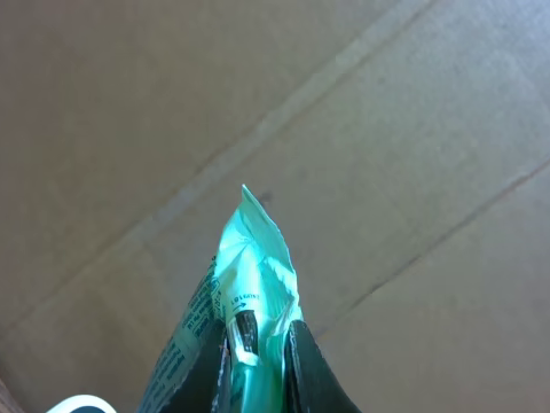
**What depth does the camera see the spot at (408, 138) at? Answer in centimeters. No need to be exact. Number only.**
26

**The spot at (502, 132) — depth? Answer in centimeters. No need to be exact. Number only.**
26

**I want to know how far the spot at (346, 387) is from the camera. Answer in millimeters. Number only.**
268

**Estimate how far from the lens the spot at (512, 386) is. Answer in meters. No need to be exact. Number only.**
0.26

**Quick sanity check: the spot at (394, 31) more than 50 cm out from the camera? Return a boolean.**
False

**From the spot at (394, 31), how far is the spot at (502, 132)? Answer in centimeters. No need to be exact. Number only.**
10

